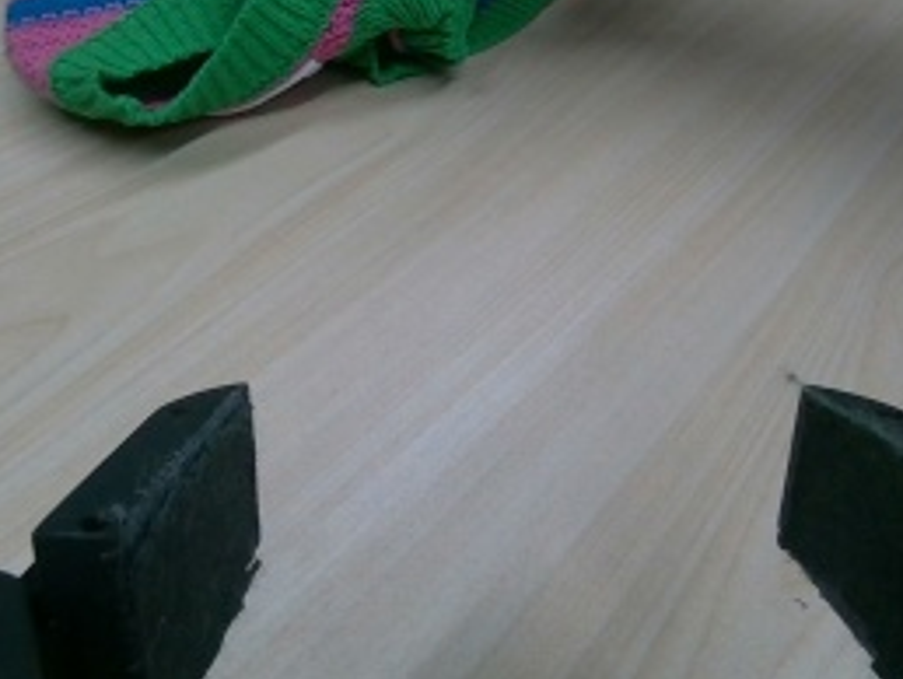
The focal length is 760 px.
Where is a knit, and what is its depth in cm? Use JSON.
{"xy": [236, 26], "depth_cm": 21.5}
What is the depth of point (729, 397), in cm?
18.0
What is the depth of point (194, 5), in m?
0.236
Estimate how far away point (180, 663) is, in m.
0.075
